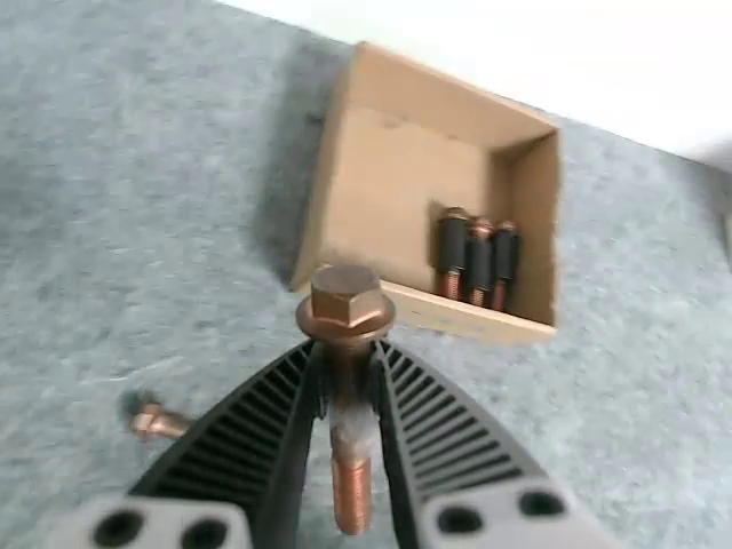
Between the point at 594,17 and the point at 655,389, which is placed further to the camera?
the point at 655,389

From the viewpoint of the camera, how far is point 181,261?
290 mm

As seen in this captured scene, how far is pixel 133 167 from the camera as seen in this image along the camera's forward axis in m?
0.296

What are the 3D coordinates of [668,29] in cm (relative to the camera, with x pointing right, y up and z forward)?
(20.5, 16.6, 35.1)

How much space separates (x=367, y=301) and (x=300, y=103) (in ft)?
0.891

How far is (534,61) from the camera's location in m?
0.388

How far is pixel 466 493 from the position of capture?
0.075m

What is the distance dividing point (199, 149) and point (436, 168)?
164mm

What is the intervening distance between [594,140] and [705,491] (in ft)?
0.944

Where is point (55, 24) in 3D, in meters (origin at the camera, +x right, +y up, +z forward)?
(-0.184, 0.147, 0.304)

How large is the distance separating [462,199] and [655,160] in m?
0.217

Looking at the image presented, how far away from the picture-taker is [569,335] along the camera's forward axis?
0.376 metres

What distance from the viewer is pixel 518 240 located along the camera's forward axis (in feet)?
1.196

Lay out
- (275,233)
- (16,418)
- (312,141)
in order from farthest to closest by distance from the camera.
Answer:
(312,141) → (275,233) → (16,418)

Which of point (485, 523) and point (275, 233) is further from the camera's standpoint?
point (275, 233)

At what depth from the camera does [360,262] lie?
331mm

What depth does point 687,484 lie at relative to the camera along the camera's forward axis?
37.4 cm

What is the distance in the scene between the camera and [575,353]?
1.223ft

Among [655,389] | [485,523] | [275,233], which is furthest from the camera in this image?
[655,389]

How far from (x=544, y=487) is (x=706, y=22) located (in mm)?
388

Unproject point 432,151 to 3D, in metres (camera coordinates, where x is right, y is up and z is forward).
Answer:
(0.048, 0.089, 0.378)

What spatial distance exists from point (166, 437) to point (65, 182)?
0.483 ft

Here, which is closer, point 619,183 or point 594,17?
point 594,17
